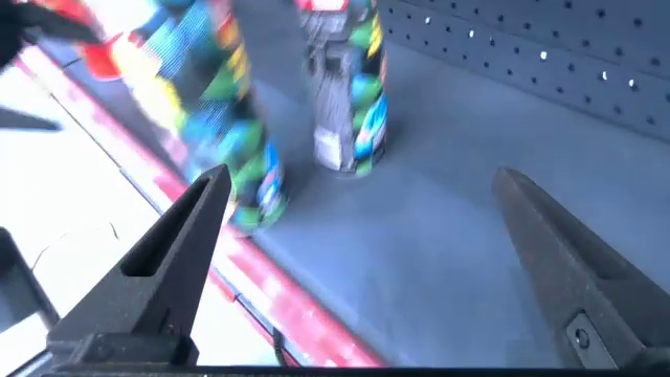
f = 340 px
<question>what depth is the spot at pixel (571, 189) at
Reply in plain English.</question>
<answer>Seen from the camera, the spot at pixel (571, 189) lies at a depth of 26.9 centimetres.</answer>
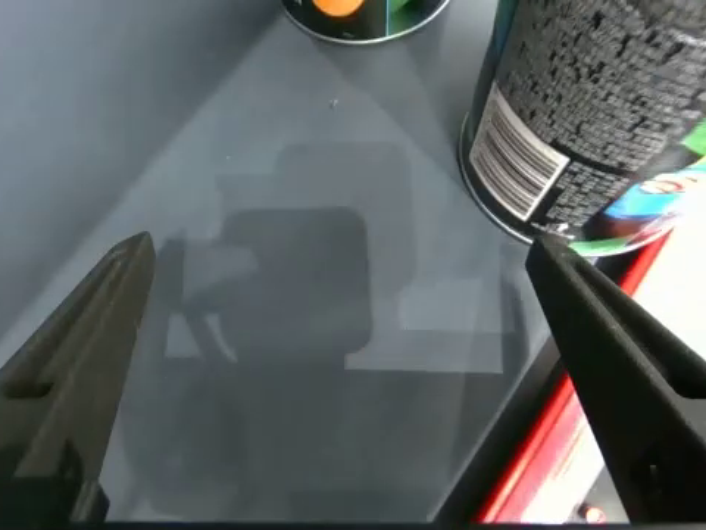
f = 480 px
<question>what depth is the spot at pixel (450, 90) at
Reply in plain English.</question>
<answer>Seen from the camera, the spot at pixel (450, 90) lies at a depth of 16.5 centimetres.</answer>
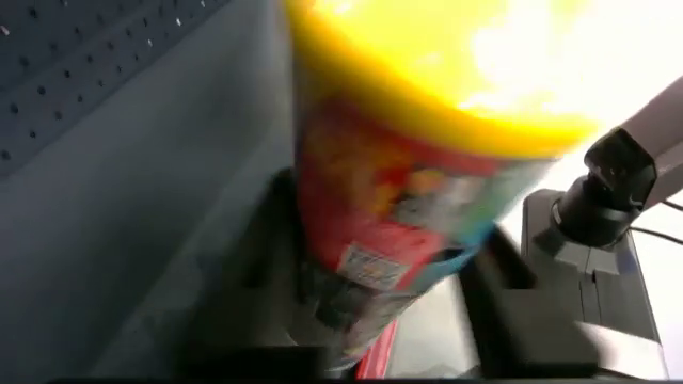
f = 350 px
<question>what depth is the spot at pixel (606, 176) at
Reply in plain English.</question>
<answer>Seen from the camera, the spot at pixel (606, 176) lies at a depth of 41.4 centimetres.</answer>
